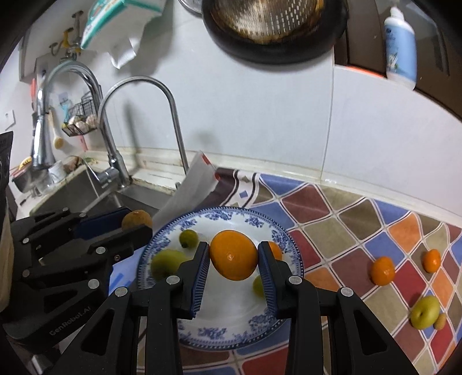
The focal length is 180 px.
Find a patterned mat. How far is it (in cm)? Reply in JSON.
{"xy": [346, 219], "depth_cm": 26.7}
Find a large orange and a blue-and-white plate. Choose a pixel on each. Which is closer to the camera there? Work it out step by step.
Large orange: at (233, 255), depth ≈ 11.1 cm
Blue-and-white plate: at (261, 326), depth ≈ 14.9 cm
Comparison: 11.1 < 14.9
Answer: large orange
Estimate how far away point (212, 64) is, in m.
0.254
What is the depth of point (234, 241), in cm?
11.7
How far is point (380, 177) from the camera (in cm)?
23.6
